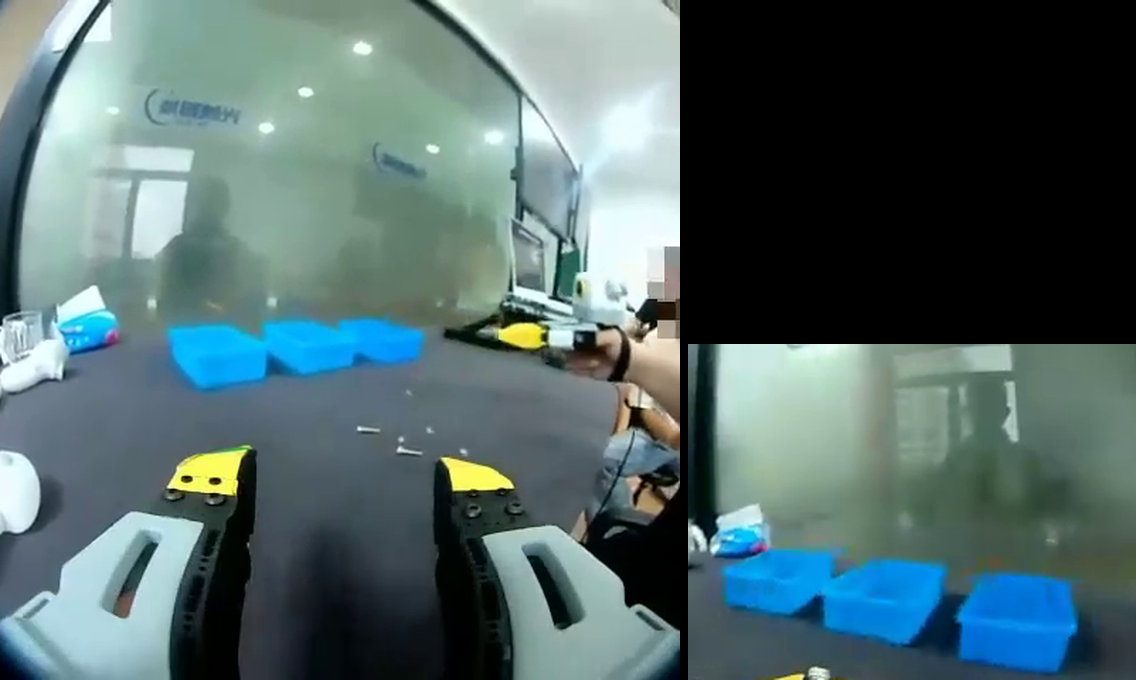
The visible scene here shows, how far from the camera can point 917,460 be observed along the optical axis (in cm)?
65.0

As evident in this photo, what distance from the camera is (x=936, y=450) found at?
63.3cm

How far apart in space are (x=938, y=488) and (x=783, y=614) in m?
0.354

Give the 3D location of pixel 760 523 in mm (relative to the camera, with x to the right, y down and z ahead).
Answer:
(-333, 26, 720)

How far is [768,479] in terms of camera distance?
79.3 cm

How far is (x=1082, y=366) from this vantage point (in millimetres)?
514

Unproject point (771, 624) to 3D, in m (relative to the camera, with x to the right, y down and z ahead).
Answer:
(-0.168, 0.141, 0.393)

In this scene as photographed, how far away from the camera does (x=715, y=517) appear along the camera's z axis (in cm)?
89.4

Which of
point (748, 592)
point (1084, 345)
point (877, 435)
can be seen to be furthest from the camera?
point (877, 435)

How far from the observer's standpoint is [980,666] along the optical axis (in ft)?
1.075

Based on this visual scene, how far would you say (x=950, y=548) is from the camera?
0.649 m

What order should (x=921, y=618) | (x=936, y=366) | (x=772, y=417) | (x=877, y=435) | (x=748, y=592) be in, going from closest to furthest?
1. (x=921, y=618)
2. (x=748, y=592)
3. (x=936, y=366)
4. (x=877, y=435)
5. (x=772, y=417)

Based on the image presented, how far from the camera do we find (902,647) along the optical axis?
1.191 feet

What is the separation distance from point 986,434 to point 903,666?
41.5cm

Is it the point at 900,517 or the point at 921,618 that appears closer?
the point at 921,618

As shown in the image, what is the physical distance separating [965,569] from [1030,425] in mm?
281

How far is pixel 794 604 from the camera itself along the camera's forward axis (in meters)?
0.425

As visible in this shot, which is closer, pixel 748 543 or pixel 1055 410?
pixel 1055 410

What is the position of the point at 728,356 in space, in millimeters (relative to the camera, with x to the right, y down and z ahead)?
(-483, -441, 804)

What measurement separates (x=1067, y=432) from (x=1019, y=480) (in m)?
0.120

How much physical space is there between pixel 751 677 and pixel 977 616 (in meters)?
0.226

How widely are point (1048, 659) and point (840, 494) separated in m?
0.536

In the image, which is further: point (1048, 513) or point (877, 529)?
point (877, 529)
